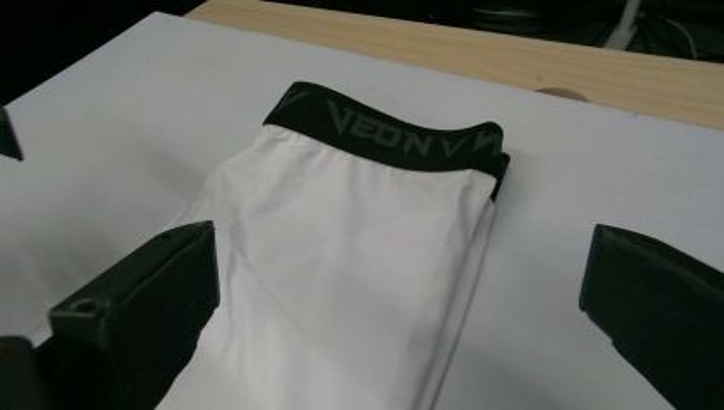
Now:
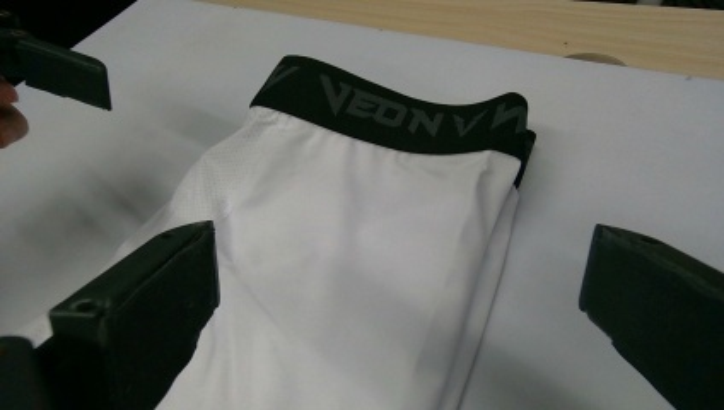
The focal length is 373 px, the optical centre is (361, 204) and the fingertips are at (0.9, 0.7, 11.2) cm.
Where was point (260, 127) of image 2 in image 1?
[273, 143]
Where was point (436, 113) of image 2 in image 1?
[426, 136]
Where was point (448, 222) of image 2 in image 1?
[435, 229]
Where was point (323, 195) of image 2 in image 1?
[328, 204]
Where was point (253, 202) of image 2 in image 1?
[266, 208]
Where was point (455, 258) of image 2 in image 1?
[440, 260]
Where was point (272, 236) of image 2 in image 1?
[282, 238]
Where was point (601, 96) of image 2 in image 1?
[565, 126]
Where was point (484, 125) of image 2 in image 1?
[466, 148]
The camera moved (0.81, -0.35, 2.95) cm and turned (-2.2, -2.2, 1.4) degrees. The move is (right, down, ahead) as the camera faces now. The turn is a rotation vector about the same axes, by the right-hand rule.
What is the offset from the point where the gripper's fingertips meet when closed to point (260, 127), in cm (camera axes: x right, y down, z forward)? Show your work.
In image 1: (273, 143)
Lens distortion: small
Without the rotation = (273, 143) rotated by (2.2, 2.2, -1.4) degrees = (286, 131)
Parallax in x = 286 - 260 = 26 px
Pixels from centre = 286 - 361 = -75 px
Depth = (focal length * move right - pixels from centre * move ahead) / parallax = (373 * 0.81 - (-75) * 2.95) / 26 = (302.13 - (-221.25)) / 26 = 523.38 / 26 = 20.1 cm
Right of the camera = (x - centre x) * depth / focal length = (260 - 361) * 20.1 / 373 = -5.4 cm
Down from the camera = (y - centre y) * depth / focal length = (127 - 204) * 20.1 / 373 = -4.1 cm
From the fingertips = (right, down, depth) - fingertips = (-5.4, -4.1, 20.1) - (0.9, 0.7, 11.2) = (-6.3, -4.8, 8.9) cm
Between the fingers? no
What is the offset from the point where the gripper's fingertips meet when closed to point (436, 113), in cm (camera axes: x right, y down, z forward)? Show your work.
In image 1: (426, 136)
Lens distortion: small
Without the rotation = (426, 136) rotated by (2.2, 2.2, -1.4) degrees = (440, 119)
Parallax in y = 119 - 113 = 6 px, too small to triangulate
Depth: about 19.0 cm
Right of the camera = (x - centre x) * depth / focal length = (436 - 361) * 19.0 / 373 = 3.8 cm
Down from the camera = (y - centre y) * depth / focal length = (113 - 204) * 19.0 / 373 = -4.6 cm
From the fingertips = (right, down, depth) - fingertips = (3.8, -4.6, 19.0) - (0.9, 0.7, 11.2) = (2.9, -5.3, 7.8) cm
Between the fingers? no
